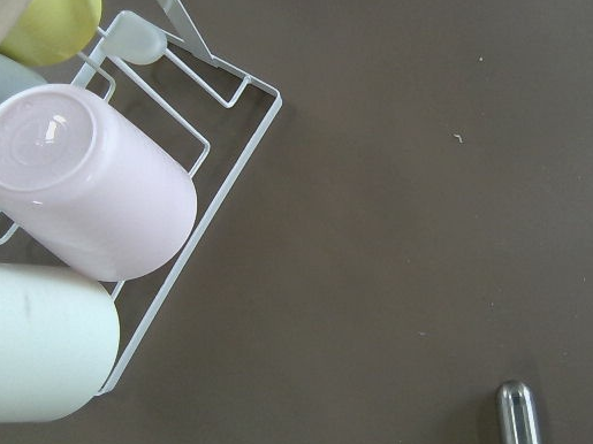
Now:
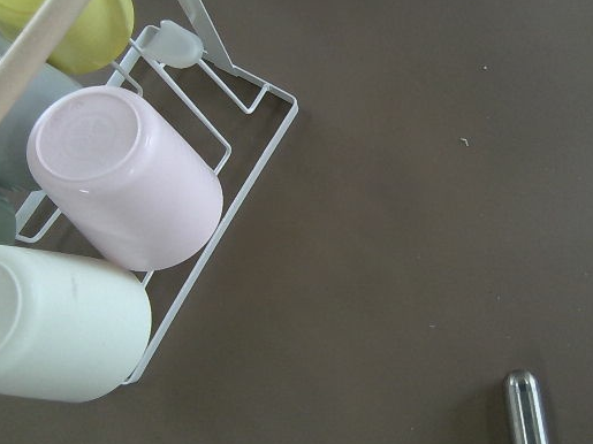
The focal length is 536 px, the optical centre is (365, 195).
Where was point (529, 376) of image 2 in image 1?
[523, 388]
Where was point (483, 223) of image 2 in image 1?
[476, 225]
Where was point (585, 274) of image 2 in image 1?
[583, 279]
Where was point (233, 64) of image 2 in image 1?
[212, 55]
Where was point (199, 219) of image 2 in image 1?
[169, 226]
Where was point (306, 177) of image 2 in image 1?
[290, 176]
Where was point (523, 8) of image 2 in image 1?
out of view
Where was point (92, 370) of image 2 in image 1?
[51, 393]
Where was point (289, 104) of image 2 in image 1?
[272, 97]
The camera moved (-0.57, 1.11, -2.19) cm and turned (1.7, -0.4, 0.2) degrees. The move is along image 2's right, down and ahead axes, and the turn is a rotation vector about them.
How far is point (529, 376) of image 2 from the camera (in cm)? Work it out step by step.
In image 1: (523, 388)
Lens distortion: small
Corrected for the turn = (523, 388) rotated by (-1.7, 0.4, -0.2) degrees = (530, 406)
Disparity in y = 406 - 376 = 30 px
Pixels from centre = 406 - 195 = 211 px
Depth = (focal length × move down - pixels from centre × move ahead) / disparity = (536 × 1.11 - 211 × (-2.19)) / 30 = (594.96 - (-462.09)) / 30 = 1057.05 / 30 = 35.2 cm
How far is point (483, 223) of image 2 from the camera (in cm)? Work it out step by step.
In image 1: (476, 225)
Lens distortion: small
Corrected for the turn = (476, 225) rotated by (-1.7, 0.4, -0.2) degrees = (480, 241)
Disparity in y = 241 - 223 = 18 px
Pixels from centre = 241 - 195 = 46 px
Depth = (focal length × move down - pixels from centre × move ahead) / disparity = (536 × 1.11 - 46 × (-2.19)) / 18 = (594.96 - (-100.74)) / 18 = 695.7 / 18 = 38.7 cm
